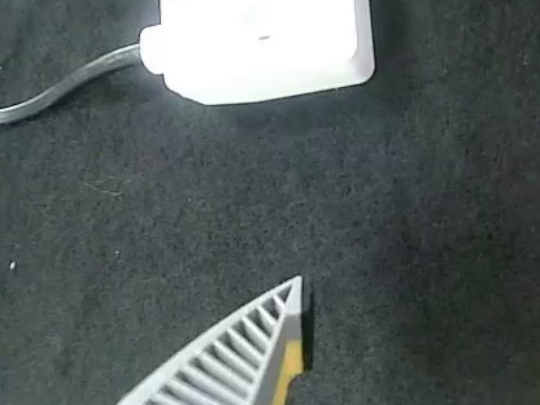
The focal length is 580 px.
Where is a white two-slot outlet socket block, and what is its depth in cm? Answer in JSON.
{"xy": [260, 24], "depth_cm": 11.7}
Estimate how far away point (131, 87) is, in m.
0.148
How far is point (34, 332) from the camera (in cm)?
15.2
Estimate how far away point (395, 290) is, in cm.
12.2
